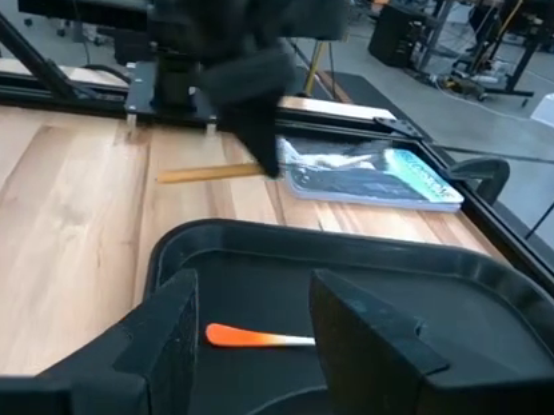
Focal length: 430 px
Give the depth of point (338, 147) relative to the camera. Give it in inches. Round it.

24 inches from the camera.

Depth estimate for point (387, 154), please. Give it in inches. Round it.

The depth is 25 inches.

what depth is point (326, 267) at
Give it in inches. Round it.

About 16 inches from the camera.

